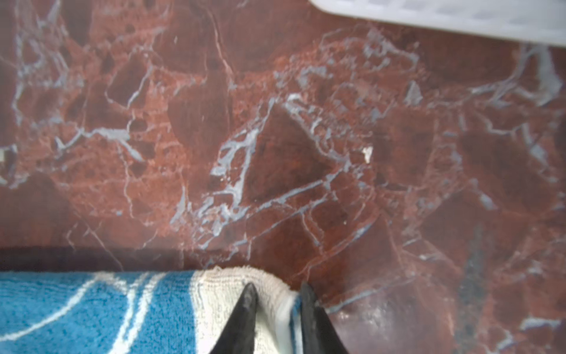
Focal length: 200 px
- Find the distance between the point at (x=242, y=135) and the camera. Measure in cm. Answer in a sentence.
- The estimated depth of the point at (x=242, y=135) from the camera is 9.5 centimetres.
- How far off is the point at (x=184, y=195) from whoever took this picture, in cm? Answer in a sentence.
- The distance between the lens and the point at (x=184, y=195) is 10.1 centimetres.
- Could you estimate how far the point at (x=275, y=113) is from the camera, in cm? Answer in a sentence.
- Looking through the camera, the point at (x=275, y=113) is about 9.2 centimetres away.
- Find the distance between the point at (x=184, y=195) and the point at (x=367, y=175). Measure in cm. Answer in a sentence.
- The point at (x=184, y=195) and the point at (x=367, y=175) are 8.8 centimetres apart.
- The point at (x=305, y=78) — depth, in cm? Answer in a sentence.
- The depth at the point at (x=305, y=78) is 8.9 centimetres.
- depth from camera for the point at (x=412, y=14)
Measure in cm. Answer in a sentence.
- The point at (x=412, y=14) lies at roughly 8.2 centimetres from the camera.
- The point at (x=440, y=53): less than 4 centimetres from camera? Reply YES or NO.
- NO
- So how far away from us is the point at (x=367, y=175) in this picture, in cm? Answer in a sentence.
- The z-distance from the camera to the point at (x=367, y=175) is 8.9 centimetres.
